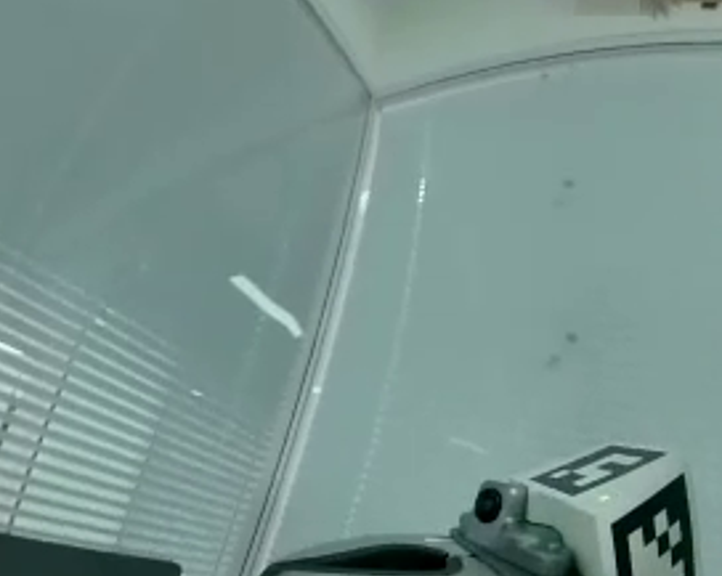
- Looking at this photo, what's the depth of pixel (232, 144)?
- That's 75.1cm.
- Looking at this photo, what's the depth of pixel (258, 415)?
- That's 73.0cm.
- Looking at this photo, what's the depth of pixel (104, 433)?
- That's 43.4cm.
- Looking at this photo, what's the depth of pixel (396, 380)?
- That's 82.3cm.
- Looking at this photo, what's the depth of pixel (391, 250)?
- That's 102.4cm.
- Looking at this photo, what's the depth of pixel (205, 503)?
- That's 58.2cm.
